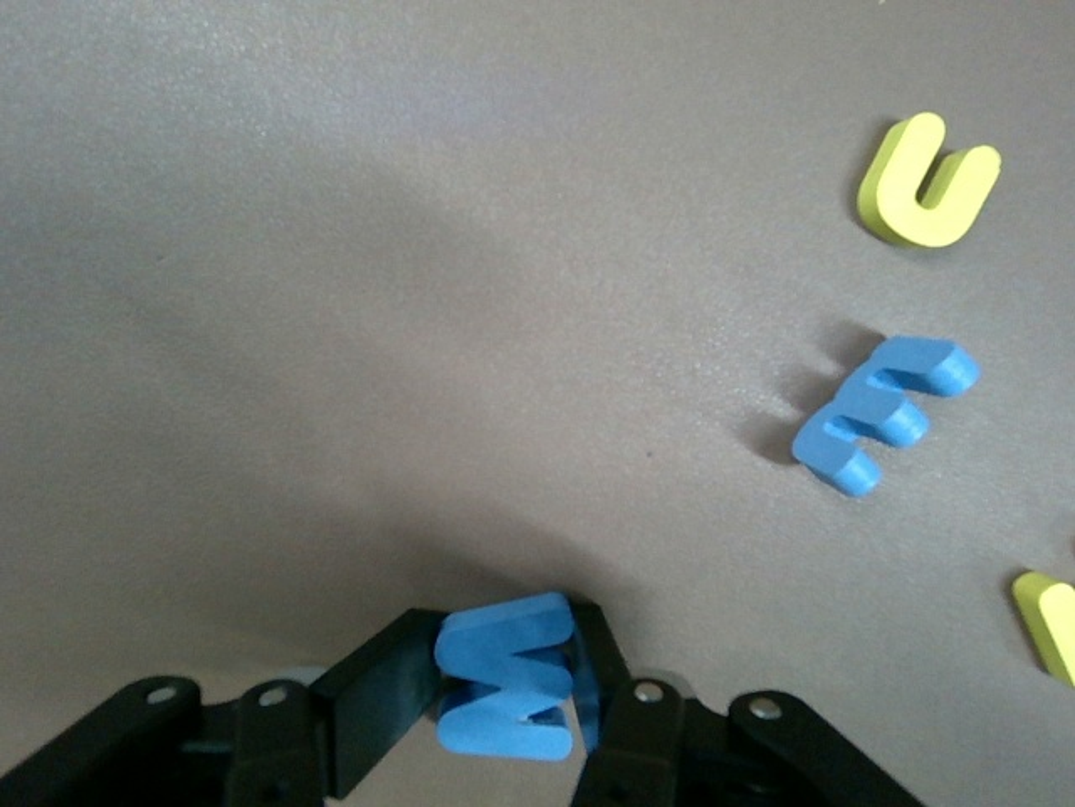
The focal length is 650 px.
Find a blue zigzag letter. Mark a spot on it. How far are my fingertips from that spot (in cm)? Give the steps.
Where the fingertips would meet: pixel (501, 657), depth ≈ 16.4 cm
Blue zigzag letter: pixel (870, 407), depth ≈ 13.4 cm
Forward = object depth - fingertip depth = 13.4 - 16.4 = -3.0 cm
Right of the fingertips ≈ 7.8 cm
Down from the fingertips ≈ -6.3 cm
Total distance = sqrt(forward^2 + right^2 + down^2) = sqrt((-3.0)^2 + 7.8^2 + (-6.3)^2) = 10.5 cm
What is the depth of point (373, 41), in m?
0.130
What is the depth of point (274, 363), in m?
0.138
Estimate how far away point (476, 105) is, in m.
0.133
